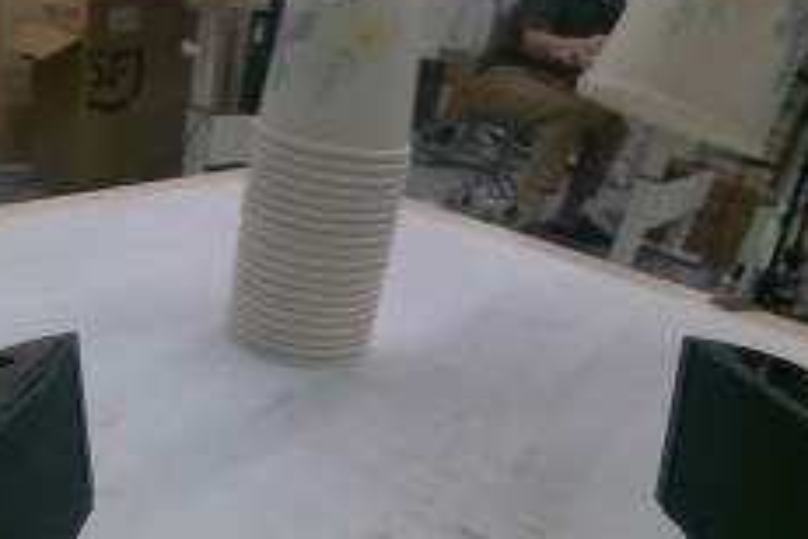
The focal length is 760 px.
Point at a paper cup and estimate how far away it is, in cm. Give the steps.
Pixel: (690, 71)
Edges: (630, 0), (796, 66)
Size in the image = √((796 - 630)² + (66 - 0)²) = 179 px
Physical size ≈ 6.2 cm
Depth = focal length · physical size / size in the image = 760 · 6.2 / 179 = 26.3 cm
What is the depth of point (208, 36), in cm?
233.4
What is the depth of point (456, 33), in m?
3.430
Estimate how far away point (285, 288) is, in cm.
34.0
